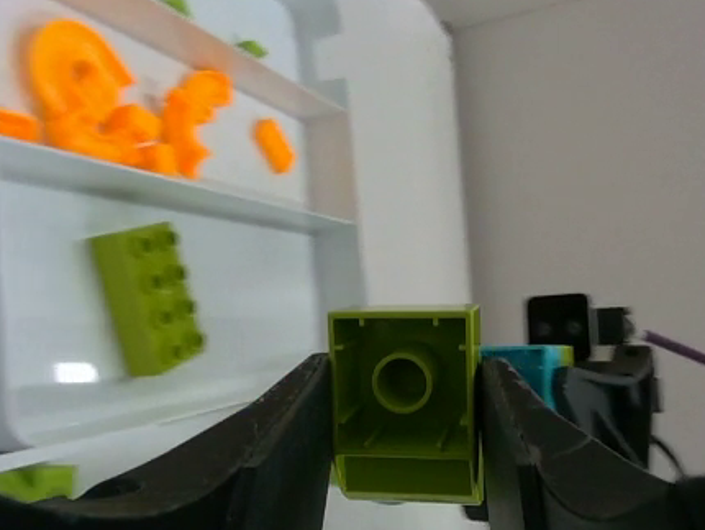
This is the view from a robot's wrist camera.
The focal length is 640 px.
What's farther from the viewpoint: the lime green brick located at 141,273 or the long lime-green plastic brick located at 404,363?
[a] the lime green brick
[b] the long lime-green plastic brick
a
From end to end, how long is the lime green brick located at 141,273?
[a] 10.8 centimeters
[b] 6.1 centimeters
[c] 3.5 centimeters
b
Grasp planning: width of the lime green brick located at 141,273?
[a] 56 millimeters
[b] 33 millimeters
b
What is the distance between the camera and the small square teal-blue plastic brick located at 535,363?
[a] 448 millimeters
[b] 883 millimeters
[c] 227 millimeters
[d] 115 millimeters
c
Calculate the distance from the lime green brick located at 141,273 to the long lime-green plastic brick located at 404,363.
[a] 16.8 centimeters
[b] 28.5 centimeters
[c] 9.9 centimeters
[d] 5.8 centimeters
a
